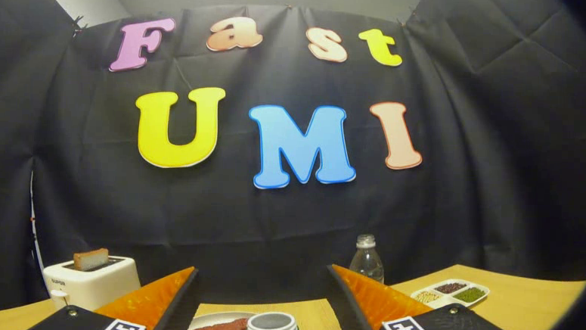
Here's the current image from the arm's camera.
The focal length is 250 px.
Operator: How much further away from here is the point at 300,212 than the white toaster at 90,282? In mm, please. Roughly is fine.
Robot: 461
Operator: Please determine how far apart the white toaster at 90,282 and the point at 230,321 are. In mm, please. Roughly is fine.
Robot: 258
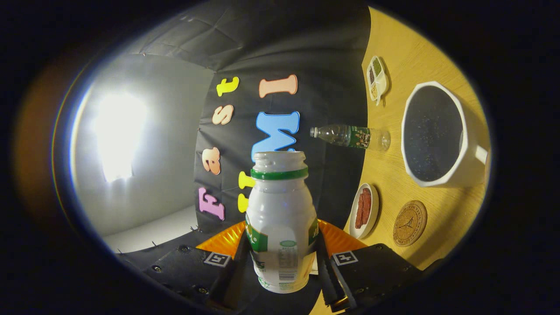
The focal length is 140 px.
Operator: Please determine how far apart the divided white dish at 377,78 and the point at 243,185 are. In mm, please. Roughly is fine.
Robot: 947
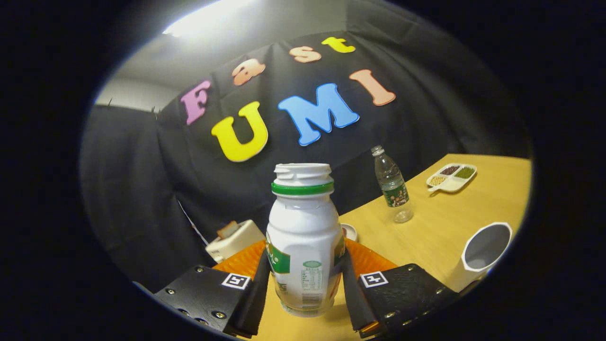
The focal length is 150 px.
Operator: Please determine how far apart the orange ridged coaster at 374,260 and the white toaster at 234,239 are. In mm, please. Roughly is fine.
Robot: 364
